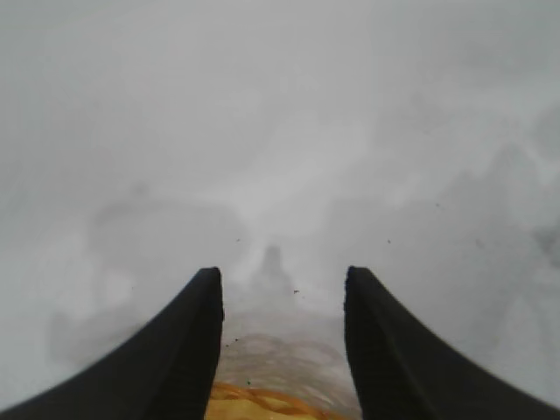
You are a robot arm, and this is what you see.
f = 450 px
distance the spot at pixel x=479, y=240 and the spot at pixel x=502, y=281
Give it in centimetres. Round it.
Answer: 3 centimetres
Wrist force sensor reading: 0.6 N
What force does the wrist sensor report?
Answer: 0.6 N
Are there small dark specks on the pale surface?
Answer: Yes, a few small dark specks are scattered on it.
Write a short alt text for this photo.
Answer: Dark gripper fingers over a pale, smudged surface
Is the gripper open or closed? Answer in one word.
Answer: Open
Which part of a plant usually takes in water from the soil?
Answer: The roots
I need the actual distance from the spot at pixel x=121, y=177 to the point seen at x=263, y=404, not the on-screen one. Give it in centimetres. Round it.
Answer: 14 centimetres
